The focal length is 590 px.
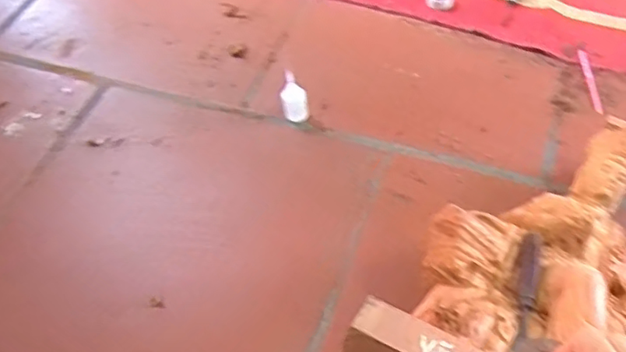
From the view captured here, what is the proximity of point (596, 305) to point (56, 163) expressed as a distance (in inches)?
33.73

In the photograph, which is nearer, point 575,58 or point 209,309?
point 209,309

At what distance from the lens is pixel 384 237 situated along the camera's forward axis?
2.885ft

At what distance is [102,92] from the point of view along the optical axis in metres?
1.12

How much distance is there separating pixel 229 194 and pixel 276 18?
42.8cm

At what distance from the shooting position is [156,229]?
3.109 feet

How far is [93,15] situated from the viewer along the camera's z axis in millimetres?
1242

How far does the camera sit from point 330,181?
36.73 inches

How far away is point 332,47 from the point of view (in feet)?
3.70

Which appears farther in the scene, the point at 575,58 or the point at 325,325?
the point at 575,58

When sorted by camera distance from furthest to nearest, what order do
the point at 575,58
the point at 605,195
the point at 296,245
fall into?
the point at 575,58, the point at 296,245, the point at 605,195

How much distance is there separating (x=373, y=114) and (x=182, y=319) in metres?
0.46

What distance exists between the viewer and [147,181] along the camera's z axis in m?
0.98

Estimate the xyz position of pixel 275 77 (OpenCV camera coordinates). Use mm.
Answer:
(-62, -173, 1080)

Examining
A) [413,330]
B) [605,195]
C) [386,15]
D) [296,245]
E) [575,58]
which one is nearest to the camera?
[413,330]

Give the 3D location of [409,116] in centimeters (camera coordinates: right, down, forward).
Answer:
(17.1, -10.2, 102.9)

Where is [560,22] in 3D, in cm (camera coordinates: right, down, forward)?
(47.9, -29.6, 111.7)

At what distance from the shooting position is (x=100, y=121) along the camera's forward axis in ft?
3.55

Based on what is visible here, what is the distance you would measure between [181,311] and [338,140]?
365 millimetres

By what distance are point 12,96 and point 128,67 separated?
7.73 inches

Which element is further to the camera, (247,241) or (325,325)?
(247,241)

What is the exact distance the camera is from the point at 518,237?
2.267 ft

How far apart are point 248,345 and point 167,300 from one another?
137mm
